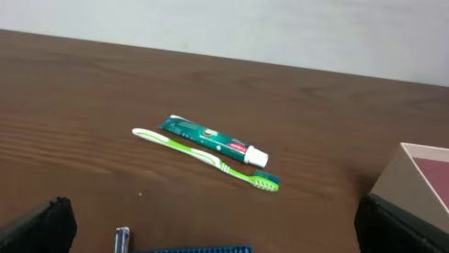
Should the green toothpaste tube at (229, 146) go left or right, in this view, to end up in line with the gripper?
left
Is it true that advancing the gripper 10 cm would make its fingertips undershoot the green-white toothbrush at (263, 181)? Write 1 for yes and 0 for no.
1
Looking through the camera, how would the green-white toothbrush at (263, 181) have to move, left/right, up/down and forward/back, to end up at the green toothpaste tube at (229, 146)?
left 3.6 cm / up 3.4 cm / forward 2.7 cm
